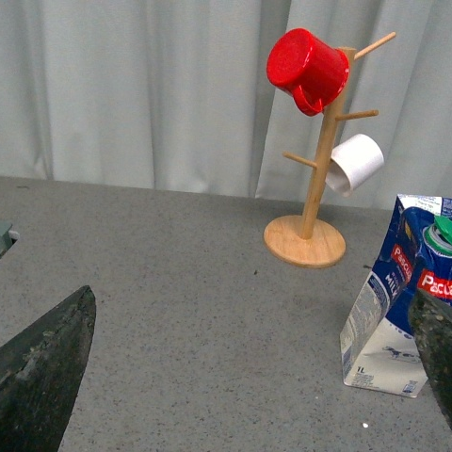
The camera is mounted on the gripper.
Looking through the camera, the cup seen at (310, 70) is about 40.1 cm away.
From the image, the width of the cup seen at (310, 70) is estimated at 9.1 cm.
